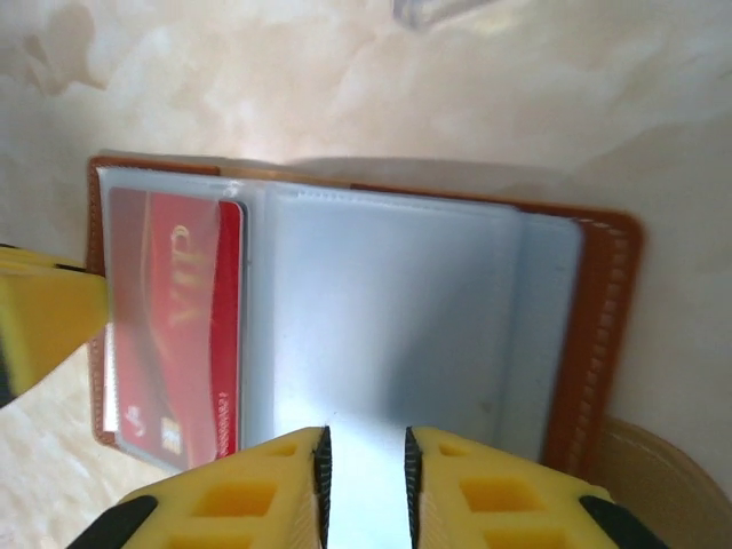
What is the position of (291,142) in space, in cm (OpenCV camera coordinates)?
(-1.9, -3.4, 11.2)

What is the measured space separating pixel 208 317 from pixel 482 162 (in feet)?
0.27

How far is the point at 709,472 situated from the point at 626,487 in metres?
0.01

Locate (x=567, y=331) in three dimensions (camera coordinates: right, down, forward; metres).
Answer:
(0.040, 0.010, 0.089)

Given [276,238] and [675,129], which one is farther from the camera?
[276,238]

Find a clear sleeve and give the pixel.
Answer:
(390, 309)

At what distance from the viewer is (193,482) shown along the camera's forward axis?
67 millimetres

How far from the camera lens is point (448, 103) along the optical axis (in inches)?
3.64

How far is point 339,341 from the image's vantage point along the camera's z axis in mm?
109

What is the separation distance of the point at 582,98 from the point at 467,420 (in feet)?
0.22

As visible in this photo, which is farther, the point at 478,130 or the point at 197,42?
the point at 197,42

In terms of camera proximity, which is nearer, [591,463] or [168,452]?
[591,463]

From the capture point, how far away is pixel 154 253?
0.430 feet

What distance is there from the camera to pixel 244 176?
0.12 m

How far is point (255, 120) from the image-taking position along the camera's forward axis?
0.381 feet

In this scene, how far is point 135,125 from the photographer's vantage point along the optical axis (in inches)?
5.41

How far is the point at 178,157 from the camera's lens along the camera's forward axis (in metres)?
0.13

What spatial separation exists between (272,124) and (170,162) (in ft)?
0.13
